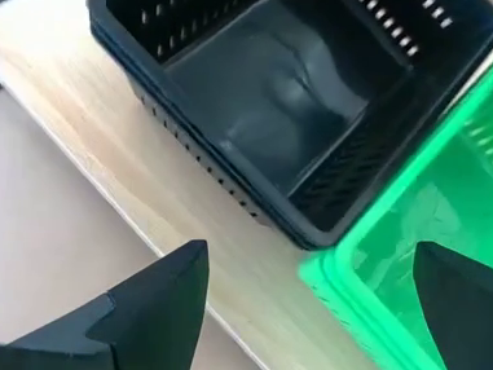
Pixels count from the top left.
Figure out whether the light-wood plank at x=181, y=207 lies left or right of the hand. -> Left
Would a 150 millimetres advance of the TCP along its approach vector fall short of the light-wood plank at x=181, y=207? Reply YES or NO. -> NO
